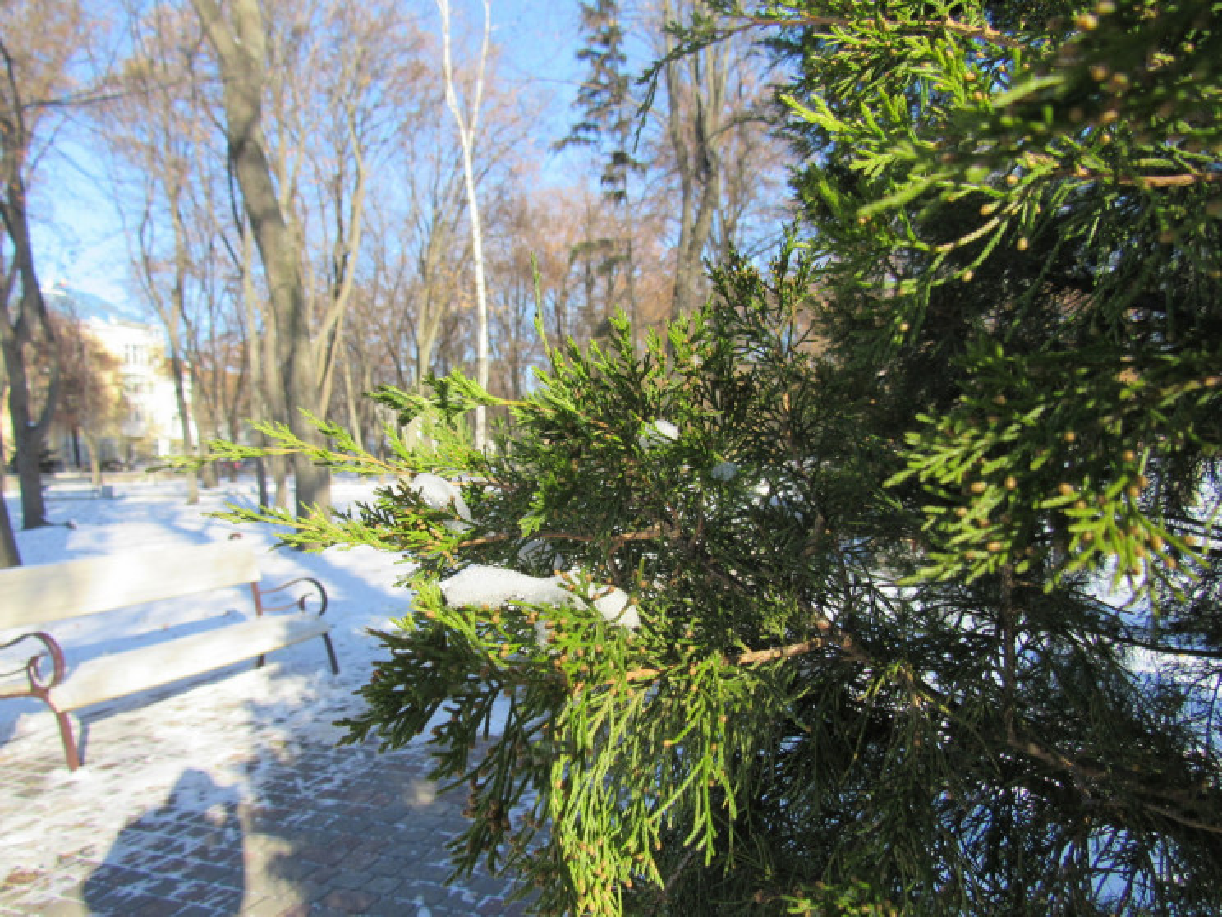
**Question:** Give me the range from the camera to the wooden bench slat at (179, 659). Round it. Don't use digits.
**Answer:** three hundred ninety-nine centimetres

